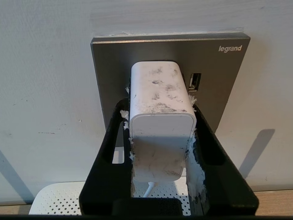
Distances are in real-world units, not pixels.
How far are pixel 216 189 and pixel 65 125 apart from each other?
117 millimetres

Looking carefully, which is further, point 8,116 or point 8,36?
point 8,116

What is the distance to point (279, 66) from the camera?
4.91 inches

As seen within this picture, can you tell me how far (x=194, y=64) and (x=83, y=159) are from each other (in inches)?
5.04

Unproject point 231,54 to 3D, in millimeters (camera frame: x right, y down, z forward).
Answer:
(45, -30, 108)

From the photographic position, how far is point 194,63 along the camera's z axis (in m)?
0.110

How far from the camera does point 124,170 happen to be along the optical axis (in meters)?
0.077

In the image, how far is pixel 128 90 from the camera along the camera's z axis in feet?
0.385

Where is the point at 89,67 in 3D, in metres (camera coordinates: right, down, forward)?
(-0.034, -0.026, 0.117)

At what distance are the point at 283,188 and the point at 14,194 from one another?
306mm

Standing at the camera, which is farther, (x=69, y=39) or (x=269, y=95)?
(x=269, y=95)

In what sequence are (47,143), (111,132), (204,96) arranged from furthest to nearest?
(47,143) > (204,96) > (111,132)

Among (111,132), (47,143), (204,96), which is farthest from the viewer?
(47,143)

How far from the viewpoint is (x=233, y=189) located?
6.9 cm

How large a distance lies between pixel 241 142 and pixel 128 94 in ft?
0.367

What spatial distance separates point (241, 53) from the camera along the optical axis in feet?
0.355

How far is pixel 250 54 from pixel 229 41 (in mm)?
24

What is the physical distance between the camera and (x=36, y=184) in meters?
0.201

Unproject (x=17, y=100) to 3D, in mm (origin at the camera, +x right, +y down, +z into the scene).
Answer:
(-87, -7, 130)

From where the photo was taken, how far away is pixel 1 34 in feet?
0.334

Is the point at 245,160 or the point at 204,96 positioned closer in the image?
the point at 204,96

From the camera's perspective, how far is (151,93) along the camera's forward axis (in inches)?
3.64

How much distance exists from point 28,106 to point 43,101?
13 millimetres
